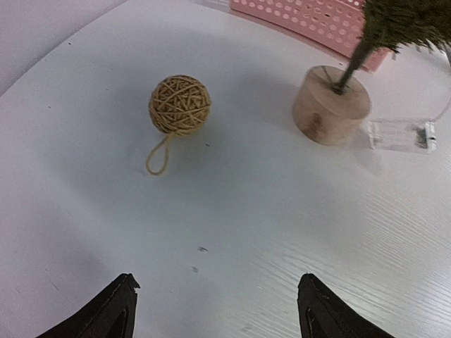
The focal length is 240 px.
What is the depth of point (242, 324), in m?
0.155
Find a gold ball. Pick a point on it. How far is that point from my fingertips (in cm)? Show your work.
Where the fingertips would meet: at (218, 288), depth ≈ 9.3 cm
Gold ball: at (179, 105), depth ≈ 18.6 cm
Forward = object depth − fingertip depth = 18.6 − 9.3 = 9.3 cm
Right of the fingertips ≈ -3.1 cm
Down from the fingertips ≈ -10.0 cm
Straight-line distance = √(forward² + right² + down²) = √(9.3² + (-3.1)² + (-10.0)²) = 14.0 cm
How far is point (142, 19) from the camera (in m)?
0.331
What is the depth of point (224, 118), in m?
0.241
